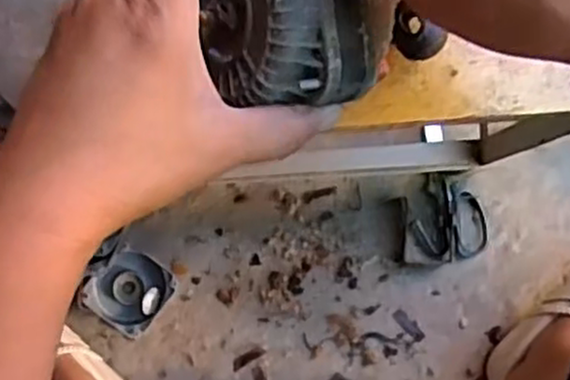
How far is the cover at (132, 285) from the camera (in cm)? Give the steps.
Endpoints: (93, 257), (164, 306)
Actual size ≈ 9.4 cm
Apparent size = √((164 - 93)² + (306 - 257)²) = 86 px
Focal length ≈ 730 px
Depth = focal length × actual size / apparent size = 730 × 9.4 / 86 = 79.8 cm
